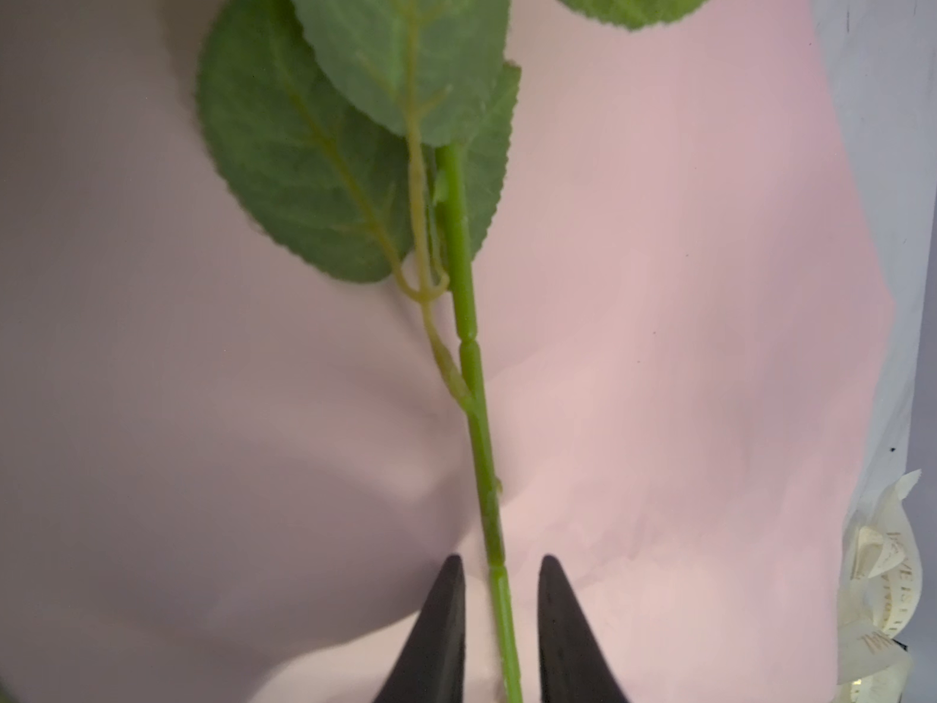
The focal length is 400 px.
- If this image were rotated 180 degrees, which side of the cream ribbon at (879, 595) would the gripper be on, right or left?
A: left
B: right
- B
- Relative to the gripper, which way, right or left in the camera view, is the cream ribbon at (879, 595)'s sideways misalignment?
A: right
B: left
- A
